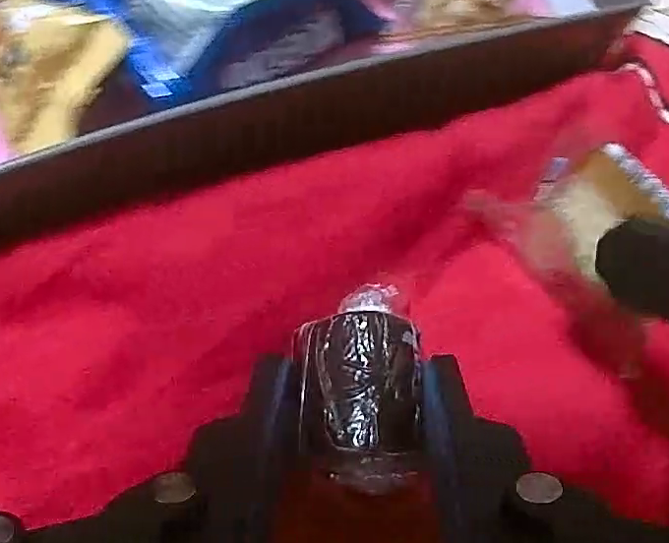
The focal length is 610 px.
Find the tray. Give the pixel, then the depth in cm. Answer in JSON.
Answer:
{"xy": [140, 153], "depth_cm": 10.9}

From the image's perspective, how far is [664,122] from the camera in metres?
0.167

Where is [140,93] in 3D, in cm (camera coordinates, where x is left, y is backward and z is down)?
(4.3, -12.4, -3.8)

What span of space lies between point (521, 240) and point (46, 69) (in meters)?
0.117

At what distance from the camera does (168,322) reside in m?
0.118

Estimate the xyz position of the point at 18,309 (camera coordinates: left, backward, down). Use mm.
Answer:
(63, -110, 9)

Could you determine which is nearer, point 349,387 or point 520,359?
point 349,387

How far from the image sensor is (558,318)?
0.463ft

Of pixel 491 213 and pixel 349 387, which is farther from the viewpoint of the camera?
pixel 491 213

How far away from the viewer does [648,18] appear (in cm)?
19.7

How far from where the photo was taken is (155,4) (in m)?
0.117

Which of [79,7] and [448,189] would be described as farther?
[448,189]

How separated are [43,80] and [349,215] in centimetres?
7.4

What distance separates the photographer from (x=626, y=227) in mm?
107

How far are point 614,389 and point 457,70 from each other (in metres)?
0.087

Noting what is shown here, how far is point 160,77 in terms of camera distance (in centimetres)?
12.2

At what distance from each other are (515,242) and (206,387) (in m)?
0.080

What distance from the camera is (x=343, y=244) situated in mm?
132

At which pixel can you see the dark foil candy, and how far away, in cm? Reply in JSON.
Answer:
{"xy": [364, 388], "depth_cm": 11.5}
